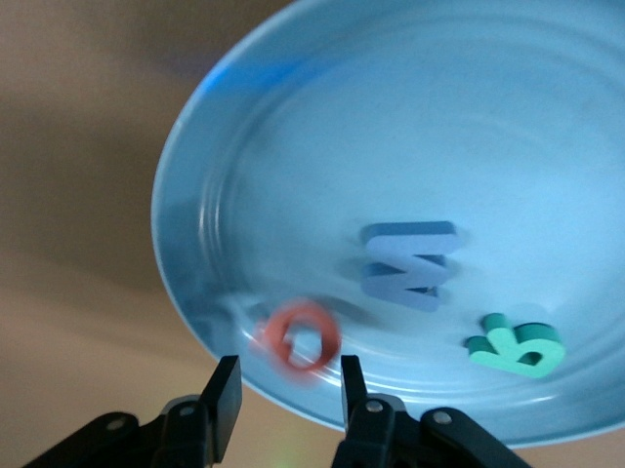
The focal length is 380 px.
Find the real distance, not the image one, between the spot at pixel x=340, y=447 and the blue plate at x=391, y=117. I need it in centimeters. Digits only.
9.1

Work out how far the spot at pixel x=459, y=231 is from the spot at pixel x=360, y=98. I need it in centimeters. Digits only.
5.8

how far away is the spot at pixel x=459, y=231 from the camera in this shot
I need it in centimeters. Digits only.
13.3

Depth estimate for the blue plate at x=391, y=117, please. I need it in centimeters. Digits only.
11.3

